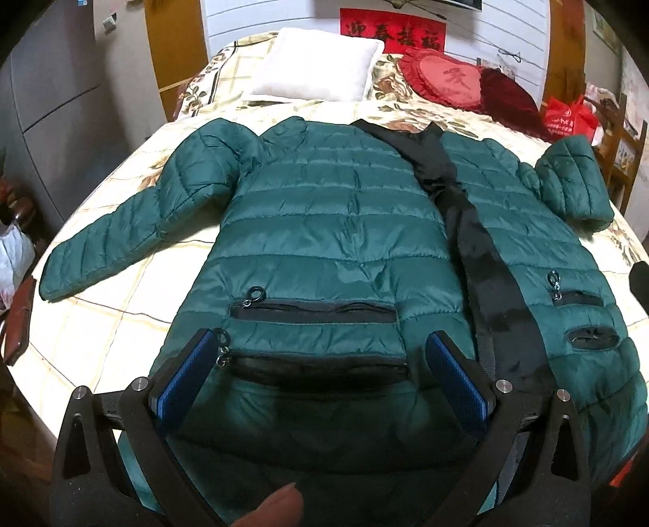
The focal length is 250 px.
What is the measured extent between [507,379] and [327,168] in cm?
25.3

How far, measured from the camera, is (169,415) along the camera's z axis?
0.059m

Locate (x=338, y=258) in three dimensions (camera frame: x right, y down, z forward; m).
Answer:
(0.011, -0.005, 0.177)

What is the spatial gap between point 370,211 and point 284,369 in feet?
0.474

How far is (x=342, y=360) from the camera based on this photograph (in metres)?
0.129

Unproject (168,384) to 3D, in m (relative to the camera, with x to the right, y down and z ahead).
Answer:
(-0.051, 0.040, 0.066)

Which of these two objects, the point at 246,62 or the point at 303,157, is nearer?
the point at 303,157

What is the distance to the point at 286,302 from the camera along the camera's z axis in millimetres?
154

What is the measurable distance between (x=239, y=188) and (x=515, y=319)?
27.1 centimetres

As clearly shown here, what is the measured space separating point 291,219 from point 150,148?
1.767ft

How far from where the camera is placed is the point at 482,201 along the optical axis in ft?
0.746

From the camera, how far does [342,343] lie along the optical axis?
13.5 centimetres

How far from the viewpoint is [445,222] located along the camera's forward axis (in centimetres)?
20.1

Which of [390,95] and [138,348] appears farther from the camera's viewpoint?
[390,95]

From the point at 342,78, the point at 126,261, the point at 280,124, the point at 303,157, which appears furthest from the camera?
the point at 342,78

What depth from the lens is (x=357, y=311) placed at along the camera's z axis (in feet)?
0.491

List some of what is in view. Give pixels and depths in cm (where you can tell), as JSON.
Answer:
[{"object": "bed", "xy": [102, 324]}, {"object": "white pillow", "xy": [316, 65], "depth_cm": 61.3}]

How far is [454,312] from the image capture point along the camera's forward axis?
14.3cm
